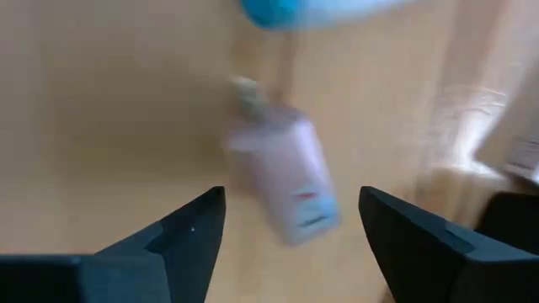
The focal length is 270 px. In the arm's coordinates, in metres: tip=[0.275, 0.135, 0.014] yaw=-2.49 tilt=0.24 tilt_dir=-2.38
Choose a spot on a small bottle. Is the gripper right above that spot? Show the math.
Small bottle: pixel (282, 182)
Going straight down, the gripper lands at: (295, 199)
Error right in the picture ≈ -0.012 m
Error up in the picture ≈ 0.018 m
Picture right, in the arm's axes = (cos(yaw), sin(yaw)) = (cos(-2.49), sin(-2.49)) = (-0.795, -0.606)
Picture up, in the arm's axes = (-sin(yaw), cos(yaw)) = (0.606, -0.795)
Move = error right · picture right + error up · picture up = -0.012 · (-0.795, -0.606) + 0.018 · (0.606, -0.795) = (0.020, -0.007) m
Target = tip + move = (0.275, 0.135) + (0.020, -0.007) = (0.295, 0.128) m
Length of the move = √(0.020² + (-0.007)²) = 0.021 m
Lined up (within 0.02 m)? 0.021 ≥ 0.02, so no
